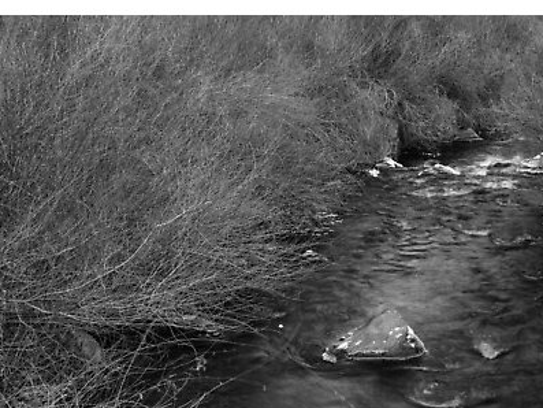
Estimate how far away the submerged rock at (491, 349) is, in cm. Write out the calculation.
Opposite edges: (473, 337), (505, 354)
Physical span ≈ 33.5 cm
Apparent span = √((505 - 473)² + (354 - 337)²) = 36 px
Focal length ≈ 760 px
Depth = focal length × physical span / apparent span = 760 × 33.5 / 36 = 707.2 cm
